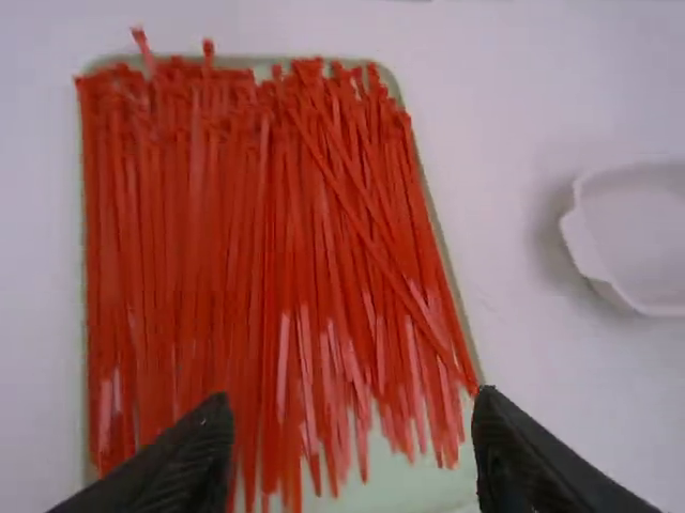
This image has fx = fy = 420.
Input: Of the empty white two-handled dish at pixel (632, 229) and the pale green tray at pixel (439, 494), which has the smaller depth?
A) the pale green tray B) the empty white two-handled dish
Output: A) the pale green tray
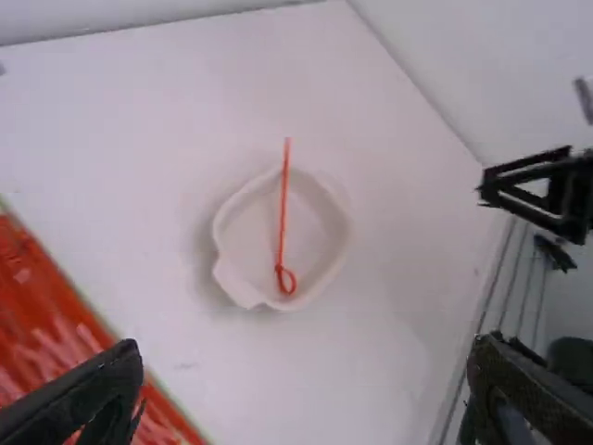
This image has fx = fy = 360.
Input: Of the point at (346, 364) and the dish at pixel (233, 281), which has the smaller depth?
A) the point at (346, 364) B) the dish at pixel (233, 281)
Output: B) the dish at pixel (233, 281)
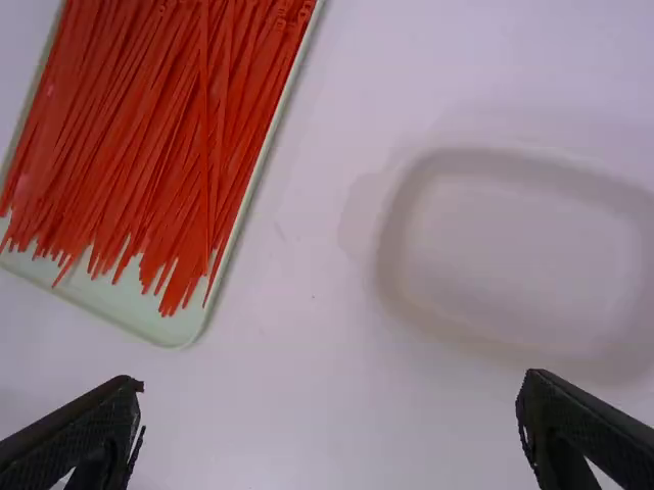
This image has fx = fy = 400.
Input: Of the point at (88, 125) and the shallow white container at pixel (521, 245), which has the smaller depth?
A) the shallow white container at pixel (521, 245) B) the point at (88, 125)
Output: A) the shallow white container at pixel (521, 245)
